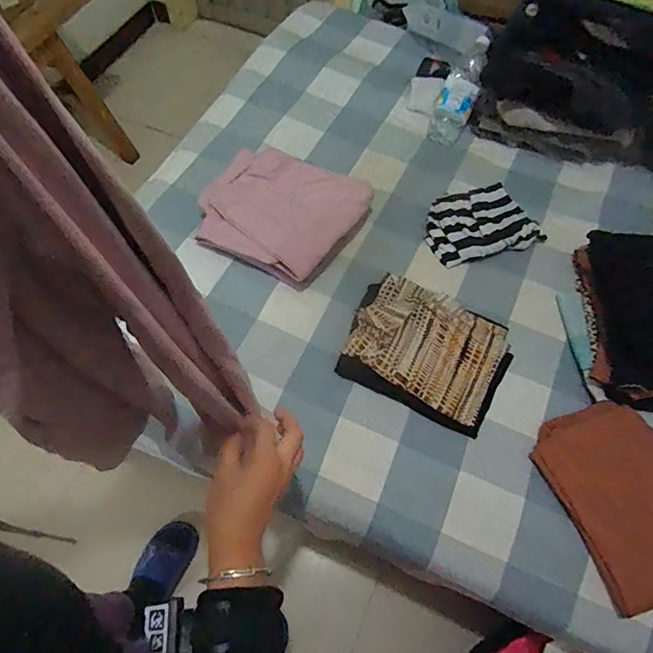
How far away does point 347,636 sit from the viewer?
3.521 ft

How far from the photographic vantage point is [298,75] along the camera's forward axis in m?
1.135

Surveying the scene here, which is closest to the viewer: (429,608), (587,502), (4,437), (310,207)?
(587,502)

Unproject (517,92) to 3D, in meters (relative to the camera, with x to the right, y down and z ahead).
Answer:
(0.389, -0.479, 0.971)

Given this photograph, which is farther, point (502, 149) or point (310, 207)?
point (502, 149)

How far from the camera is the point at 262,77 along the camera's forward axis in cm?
114.1

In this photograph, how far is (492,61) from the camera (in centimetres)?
100.3

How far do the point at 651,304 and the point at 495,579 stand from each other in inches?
20.41

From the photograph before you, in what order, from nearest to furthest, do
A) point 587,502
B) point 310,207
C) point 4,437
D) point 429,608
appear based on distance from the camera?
point 587,502
point 310,207
point 429,608
point 4,437

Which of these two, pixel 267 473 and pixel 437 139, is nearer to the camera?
pixel 267 473

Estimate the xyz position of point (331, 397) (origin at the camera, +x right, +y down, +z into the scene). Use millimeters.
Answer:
(8, 116, 779)

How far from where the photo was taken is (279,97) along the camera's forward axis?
1106 mm

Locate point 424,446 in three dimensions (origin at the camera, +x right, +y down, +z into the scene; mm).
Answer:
(155, 190, 753)

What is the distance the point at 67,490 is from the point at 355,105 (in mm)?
1208

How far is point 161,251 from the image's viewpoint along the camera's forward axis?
11.85 inches

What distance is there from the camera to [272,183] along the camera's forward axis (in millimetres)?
909

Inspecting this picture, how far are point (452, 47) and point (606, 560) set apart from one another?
1.150 m

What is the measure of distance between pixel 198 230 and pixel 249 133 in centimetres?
30.6

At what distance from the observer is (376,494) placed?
0.738 meters

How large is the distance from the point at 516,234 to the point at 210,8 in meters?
1.828

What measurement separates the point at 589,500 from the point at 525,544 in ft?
0.380

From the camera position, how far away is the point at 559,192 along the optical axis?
101.5 centimetres

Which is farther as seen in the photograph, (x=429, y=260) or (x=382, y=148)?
(x=382, y=148)
